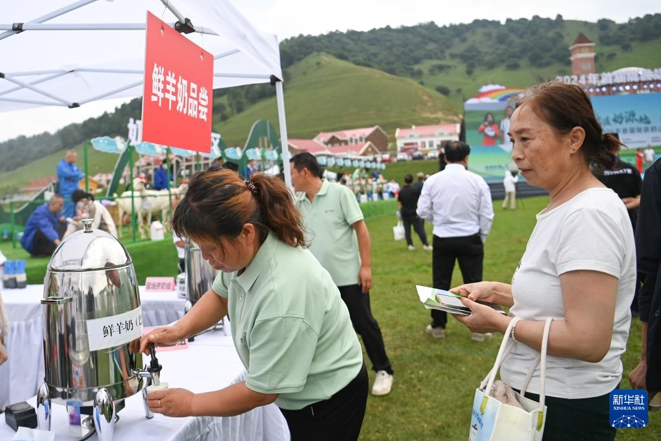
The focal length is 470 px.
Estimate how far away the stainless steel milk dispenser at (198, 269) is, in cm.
213.1
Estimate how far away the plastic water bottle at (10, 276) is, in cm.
351.2
